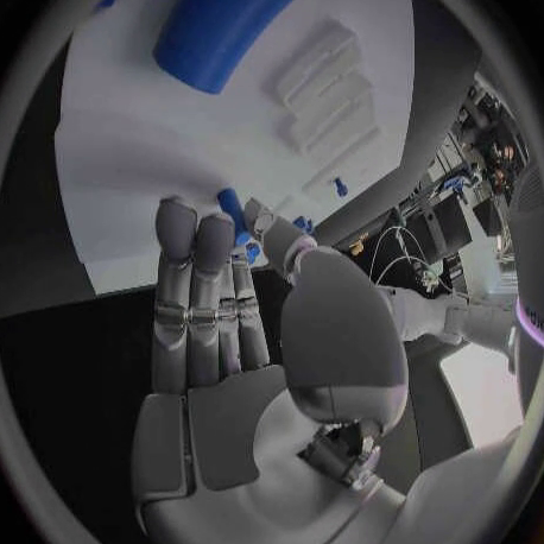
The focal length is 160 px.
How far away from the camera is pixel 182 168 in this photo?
0.309 ft

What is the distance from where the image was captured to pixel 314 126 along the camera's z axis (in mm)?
111

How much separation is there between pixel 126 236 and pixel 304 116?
175mm

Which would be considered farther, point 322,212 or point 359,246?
point 359,246

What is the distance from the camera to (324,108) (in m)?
0.097

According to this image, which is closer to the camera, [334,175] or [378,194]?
[334,175]

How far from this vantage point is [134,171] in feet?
0.238

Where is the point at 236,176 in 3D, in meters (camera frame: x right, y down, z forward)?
(-0.031, -0.068, 0.131)

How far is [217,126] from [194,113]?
0.018 meters

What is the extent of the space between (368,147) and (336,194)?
0.090m

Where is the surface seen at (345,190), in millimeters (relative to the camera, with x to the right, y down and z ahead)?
(93, -83, 182)

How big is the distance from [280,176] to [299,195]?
0.180 feet

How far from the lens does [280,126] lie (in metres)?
0.103

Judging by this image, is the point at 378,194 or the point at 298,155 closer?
the point at 298,155

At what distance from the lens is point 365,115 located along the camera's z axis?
0.110 meters

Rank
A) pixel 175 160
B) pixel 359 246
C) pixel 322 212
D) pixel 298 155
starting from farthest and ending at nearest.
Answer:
pixel 359 246
pixel 322 212
pixel 298 155
pixel 175 160

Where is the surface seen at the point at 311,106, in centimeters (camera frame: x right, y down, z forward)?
(3.0, -9.9, 9.3)

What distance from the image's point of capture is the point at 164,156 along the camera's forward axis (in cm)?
7.8

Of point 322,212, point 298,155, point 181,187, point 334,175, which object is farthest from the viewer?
point 322,212

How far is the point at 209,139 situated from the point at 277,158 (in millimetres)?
65

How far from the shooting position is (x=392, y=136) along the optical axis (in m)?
0.145

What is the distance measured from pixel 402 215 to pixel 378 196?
2.806ft

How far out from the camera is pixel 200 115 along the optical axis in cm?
7.1
